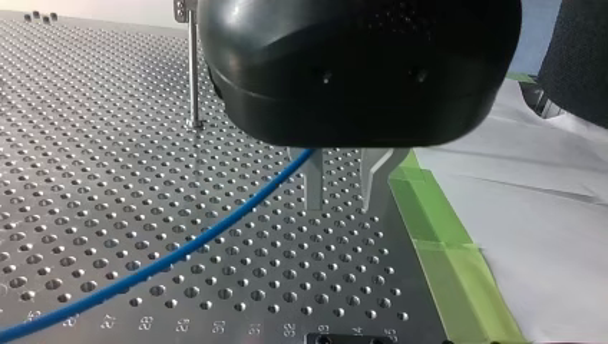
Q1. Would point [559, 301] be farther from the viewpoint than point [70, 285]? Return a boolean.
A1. True

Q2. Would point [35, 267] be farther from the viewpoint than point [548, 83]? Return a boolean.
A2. False

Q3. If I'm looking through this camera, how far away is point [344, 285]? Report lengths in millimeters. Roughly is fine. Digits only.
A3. 286

